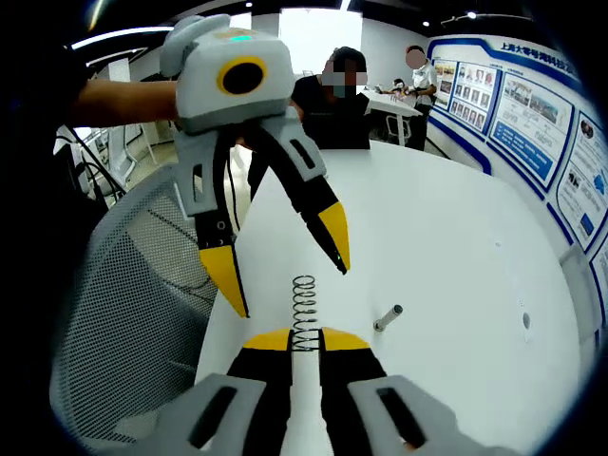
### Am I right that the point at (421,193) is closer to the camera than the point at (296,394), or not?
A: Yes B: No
B

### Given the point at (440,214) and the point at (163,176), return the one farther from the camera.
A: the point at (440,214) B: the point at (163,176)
A

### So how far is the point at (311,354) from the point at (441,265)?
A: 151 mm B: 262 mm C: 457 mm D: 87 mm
B

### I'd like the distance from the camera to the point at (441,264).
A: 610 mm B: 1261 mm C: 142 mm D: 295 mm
D

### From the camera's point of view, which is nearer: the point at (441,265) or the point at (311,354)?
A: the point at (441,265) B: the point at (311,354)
B

